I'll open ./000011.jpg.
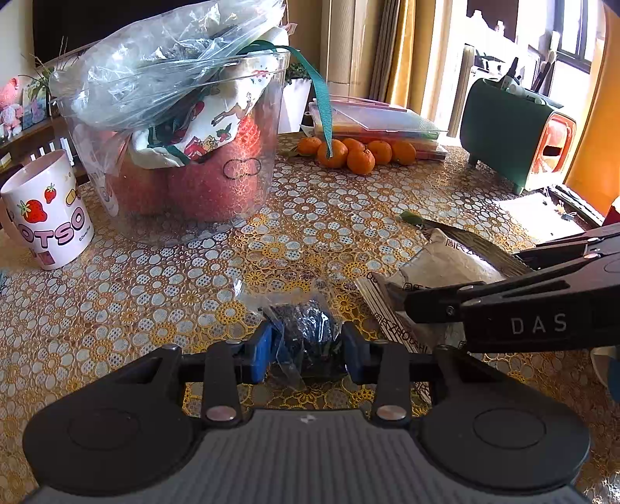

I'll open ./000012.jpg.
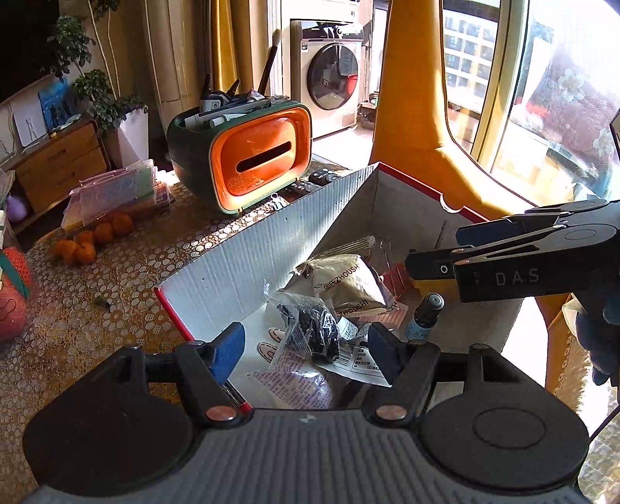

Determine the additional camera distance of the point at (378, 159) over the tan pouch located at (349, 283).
376 mm

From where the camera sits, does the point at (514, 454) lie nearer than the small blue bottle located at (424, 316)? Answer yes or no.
Yes

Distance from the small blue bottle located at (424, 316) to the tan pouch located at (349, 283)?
82 mm

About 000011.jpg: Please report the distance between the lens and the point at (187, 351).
164 mm

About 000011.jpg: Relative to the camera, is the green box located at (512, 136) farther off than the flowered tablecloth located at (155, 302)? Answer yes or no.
Yes

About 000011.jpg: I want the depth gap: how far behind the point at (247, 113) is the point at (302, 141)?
127 mm

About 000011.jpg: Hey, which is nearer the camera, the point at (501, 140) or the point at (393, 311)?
The point at (393, 311)

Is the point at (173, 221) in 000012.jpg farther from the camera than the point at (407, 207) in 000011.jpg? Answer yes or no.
Yes

